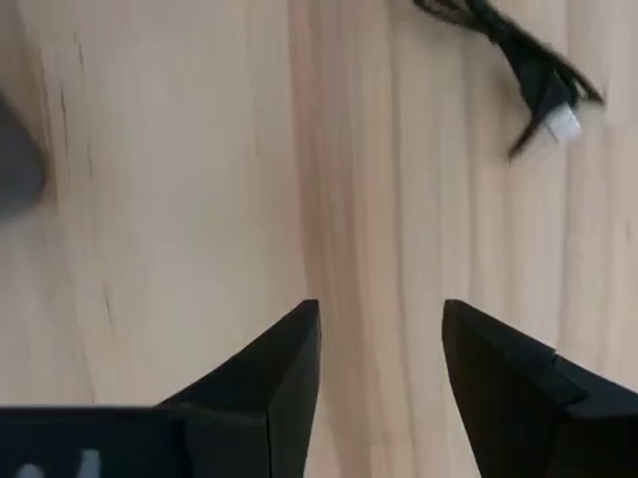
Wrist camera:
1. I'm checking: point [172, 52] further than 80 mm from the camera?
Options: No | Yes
Yes
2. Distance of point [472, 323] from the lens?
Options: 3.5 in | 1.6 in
3.5 in
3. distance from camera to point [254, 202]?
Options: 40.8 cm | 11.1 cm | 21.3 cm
21.3 cm
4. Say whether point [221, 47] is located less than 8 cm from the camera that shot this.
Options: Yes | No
No
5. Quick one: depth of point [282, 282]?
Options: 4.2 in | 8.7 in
8.7 in
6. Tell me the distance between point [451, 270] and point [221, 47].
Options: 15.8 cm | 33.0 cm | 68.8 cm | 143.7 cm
15.8 cm
